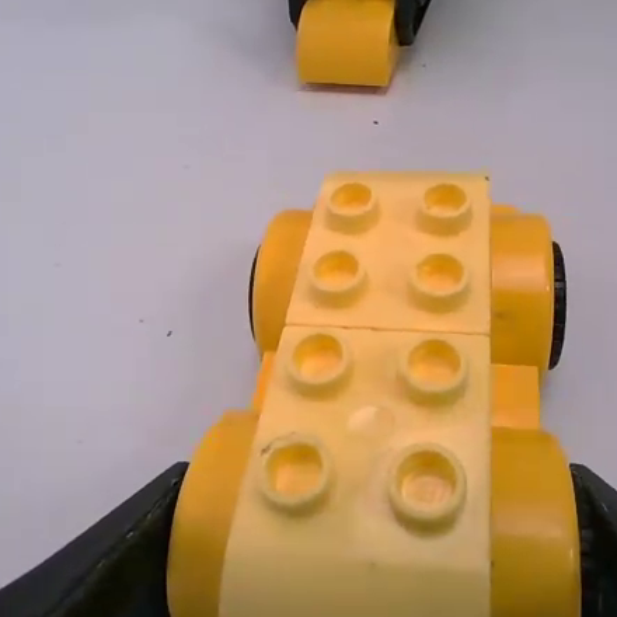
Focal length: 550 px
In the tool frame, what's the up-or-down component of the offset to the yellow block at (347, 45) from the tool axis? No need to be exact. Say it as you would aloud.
seven centimetres up

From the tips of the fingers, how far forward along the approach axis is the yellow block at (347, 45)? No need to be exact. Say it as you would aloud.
thirteen centimetres

